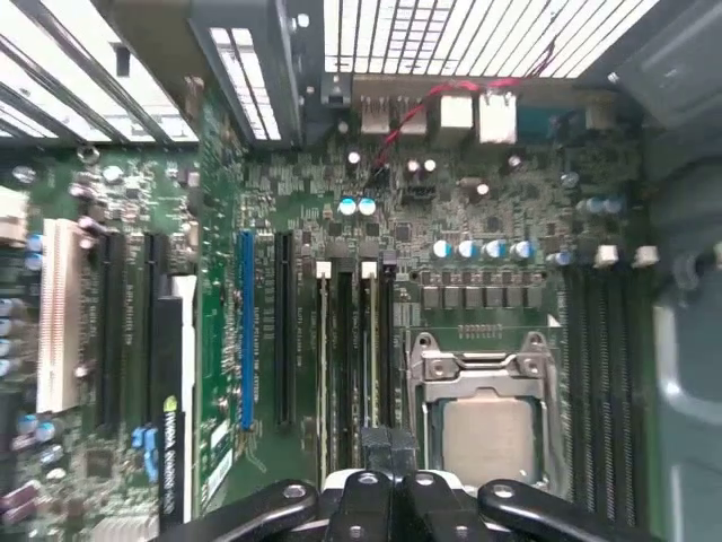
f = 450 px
Input: Estimate how far from the lens the spot at [73, 462] is. Use cm. Leave out the unit.
Output: 20.6
Input: From this vantage point, how far off is the spot at [681, 53]? Use cm. Leave out the unit.
Output: 15.7
Input: Between the spot at [681, 276] and the spot at [696, 61], which is at greater depth?
Output: spot at [681, 276]
Input: How far back from the lens is the spot at [108, 235]? Use cm. Leave out the unit.
Output: 20.7
Input: what is distance of the spot at [675, 169] to the camera
Use cm. Leave out the unit.
Output: 21.0
